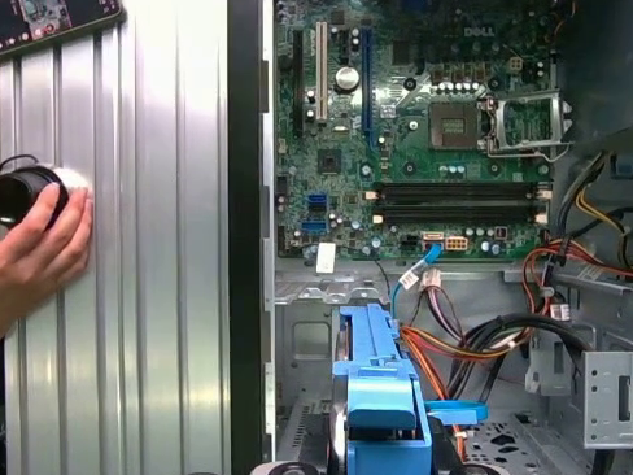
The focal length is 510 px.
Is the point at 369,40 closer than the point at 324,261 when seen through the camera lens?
No

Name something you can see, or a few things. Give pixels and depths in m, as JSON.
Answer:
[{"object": "open computer case", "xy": [409, 195], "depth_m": 0.450}, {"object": "green motherboard", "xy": [415, 117], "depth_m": 0.452}, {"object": "blue-framed disk", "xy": [378, 434], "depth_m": 0.128}, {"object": "small black cylinder", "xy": [16, 192], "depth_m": 0.452}, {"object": "ribbed metal worktop", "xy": [149, 312], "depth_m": 0.494}]

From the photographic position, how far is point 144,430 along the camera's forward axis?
49.8 centimetres

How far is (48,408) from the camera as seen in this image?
503 millimetres

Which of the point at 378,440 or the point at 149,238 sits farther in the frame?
the point at 149,238

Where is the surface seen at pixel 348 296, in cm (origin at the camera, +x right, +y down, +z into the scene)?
(2.0, 3.7, 31.9)

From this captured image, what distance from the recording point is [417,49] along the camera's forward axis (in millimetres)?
451

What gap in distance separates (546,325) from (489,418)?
0.124 meters

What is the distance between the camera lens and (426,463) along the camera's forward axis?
121 mm

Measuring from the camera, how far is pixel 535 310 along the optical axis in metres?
0.430

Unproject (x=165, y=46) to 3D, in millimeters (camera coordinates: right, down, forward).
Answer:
(-142, -181, 489)

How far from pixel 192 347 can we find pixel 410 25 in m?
0.357

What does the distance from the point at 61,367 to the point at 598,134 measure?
51.8cm

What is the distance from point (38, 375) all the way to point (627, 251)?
0.564 meters

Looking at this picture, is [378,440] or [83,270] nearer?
[378,440]

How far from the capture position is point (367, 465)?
12.1cm

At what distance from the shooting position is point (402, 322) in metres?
0.465

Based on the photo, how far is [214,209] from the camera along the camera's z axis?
0.488m
